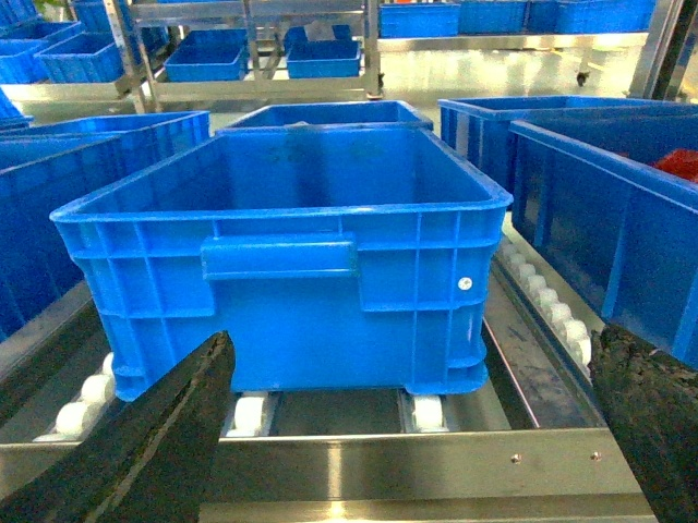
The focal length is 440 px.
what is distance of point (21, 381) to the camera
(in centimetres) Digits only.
38.9
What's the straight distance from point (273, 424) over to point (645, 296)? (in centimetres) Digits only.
34.5
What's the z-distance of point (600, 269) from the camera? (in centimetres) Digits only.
46.8
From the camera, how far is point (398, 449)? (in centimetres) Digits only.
29.6
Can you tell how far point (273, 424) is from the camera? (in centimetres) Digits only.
36.1
